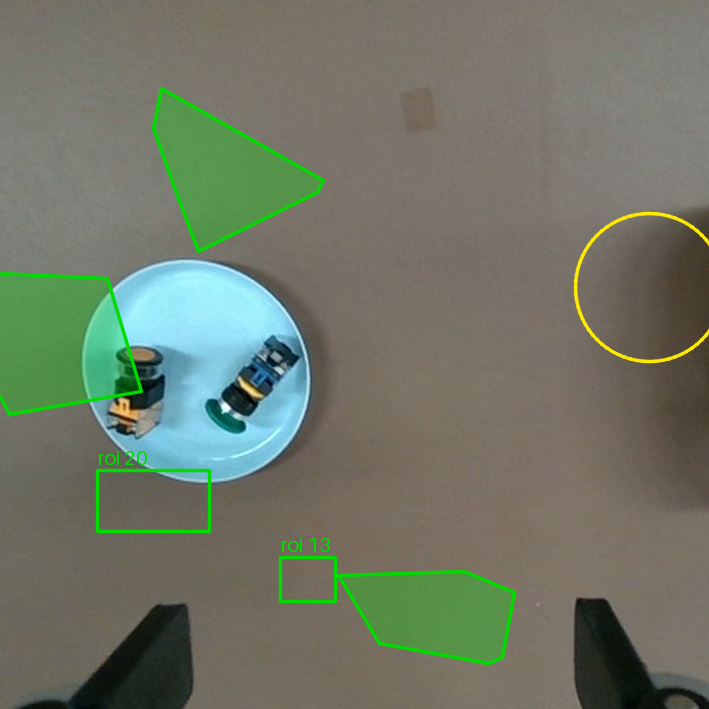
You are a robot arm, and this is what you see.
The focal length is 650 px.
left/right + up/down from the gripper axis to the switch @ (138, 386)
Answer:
21.9 cm to the left; 1.7 cm up
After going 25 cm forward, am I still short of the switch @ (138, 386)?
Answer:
yep
